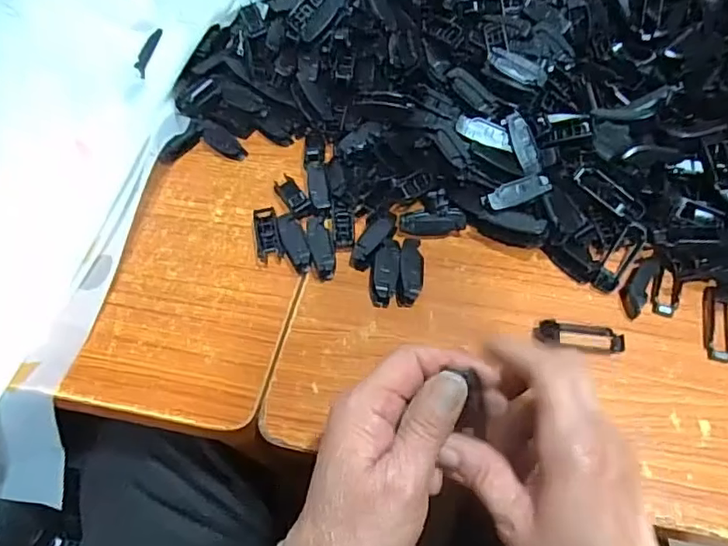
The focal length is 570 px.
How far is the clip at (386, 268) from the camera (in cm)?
41.6
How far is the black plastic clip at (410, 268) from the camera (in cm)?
41.7
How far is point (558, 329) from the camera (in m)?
0.384
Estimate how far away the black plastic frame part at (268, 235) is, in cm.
44.1
